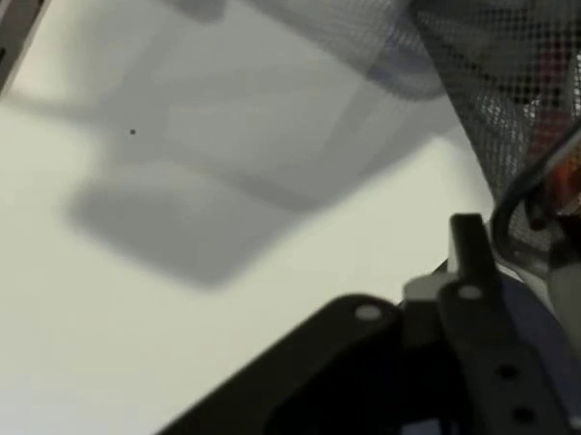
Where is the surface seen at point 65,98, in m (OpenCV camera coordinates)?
(-0.072, -0.039, 0.241)

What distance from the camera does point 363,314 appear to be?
0.392ft

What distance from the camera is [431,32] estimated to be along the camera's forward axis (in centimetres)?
22.1

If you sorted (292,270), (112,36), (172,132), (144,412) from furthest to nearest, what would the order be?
(144,412) > (292,270) > (172,132) > (112,36)

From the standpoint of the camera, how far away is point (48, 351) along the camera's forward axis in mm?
318

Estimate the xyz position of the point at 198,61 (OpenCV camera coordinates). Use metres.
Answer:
(-0.030, -0.052, 0.240)

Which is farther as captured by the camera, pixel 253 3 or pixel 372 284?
pixel 372 284

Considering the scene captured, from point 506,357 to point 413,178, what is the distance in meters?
0.200

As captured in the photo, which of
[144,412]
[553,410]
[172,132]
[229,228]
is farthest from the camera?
[144,412]

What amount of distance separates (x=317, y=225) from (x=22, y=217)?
0.111 m

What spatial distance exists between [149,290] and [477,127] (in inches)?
6.75

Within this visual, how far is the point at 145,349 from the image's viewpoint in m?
0.330

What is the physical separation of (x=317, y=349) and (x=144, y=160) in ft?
0.544

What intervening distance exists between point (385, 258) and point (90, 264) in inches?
4.92

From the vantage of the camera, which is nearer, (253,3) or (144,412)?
(253,3)

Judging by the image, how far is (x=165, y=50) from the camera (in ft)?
0.773

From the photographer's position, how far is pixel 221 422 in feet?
0.321

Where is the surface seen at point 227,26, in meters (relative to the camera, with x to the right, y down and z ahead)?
(-0.020, -0.063, 0.234)

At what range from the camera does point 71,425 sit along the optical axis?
0.356 metres

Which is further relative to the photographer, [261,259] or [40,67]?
[261,259]

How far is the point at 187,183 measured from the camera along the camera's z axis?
0.896 feet

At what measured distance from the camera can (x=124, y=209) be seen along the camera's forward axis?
276mm
